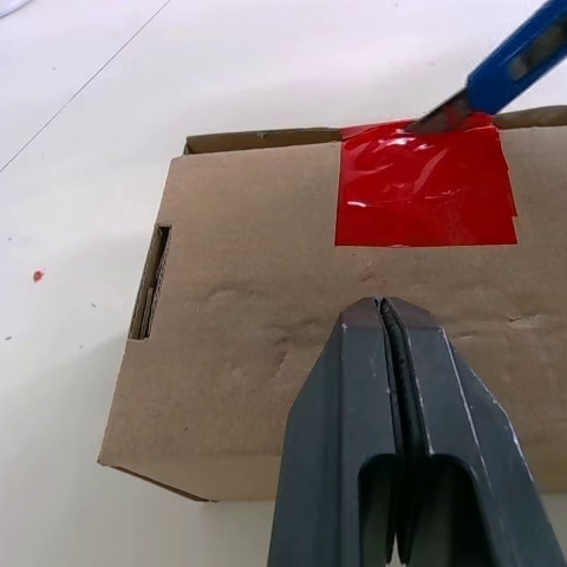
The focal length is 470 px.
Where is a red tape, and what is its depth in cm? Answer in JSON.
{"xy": [414, 189], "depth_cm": 12.4}
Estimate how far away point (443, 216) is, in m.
0.119
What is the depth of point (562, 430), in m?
0.089
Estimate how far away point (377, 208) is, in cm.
12.1
